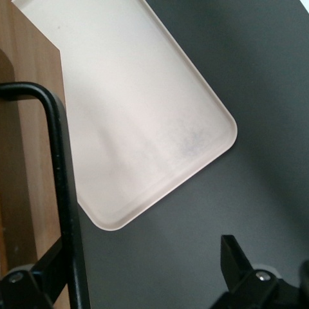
The point at <293, 191> from the thin black bar handle at <61, 174>, distance? No need to be exact. As the crow flies, the point at <293, 191> to the thin black bar handle at <61, 174> is 37 cm.
Is the point at <25, 46> nearer to the camera than the thin black bar handle at <61, 174>, or the other way round? Of the thin black bar handle at <61, 174> and the point at <25, 46>, the shallower in depth is the thin black bar handle at <61, 174>.
What distance separates the point at <260, 221> from the camera? No need to be exact. The range from the camera to the point at <260, 221> is 38 cm.
Please tell me the depth of the point at <66, 182> as seen from the camera. No need to be exact. The point at <66, 182> is at a depth of 13 cm.
How much farther off is the point at <75, 178> than the point at <73, 191>? No need to be exact. The difference in camera distance, the point at <75, 178> minus the point at <73, 191>, is 27 cm.
How far does the camera sit from the point at <100, 262>? No need to be exact. Relative to the camera, the point at <100, 262> sits at a depth of 40 cm.
In this picture, how far from the camera is the point at <293, 191>? No need to be exact. Relative to the camera, the point at <293, 191> sits at a depth of 38 cm.
